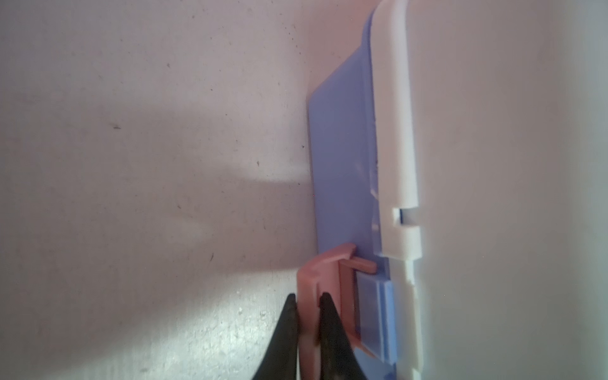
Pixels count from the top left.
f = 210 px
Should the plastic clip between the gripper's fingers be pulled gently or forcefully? Gently
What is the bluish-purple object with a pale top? It looks like a plastic container with a lid.
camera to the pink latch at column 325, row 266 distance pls Approximately 3.8 inches
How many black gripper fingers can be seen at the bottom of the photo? Two fingers
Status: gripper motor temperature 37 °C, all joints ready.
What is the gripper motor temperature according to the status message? The gripper motor temperature is 37 °C.
